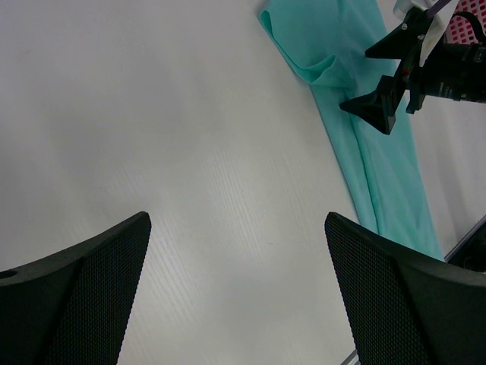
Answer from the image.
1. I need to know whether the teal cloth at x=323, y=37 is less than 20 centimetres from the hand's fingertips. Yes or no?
No
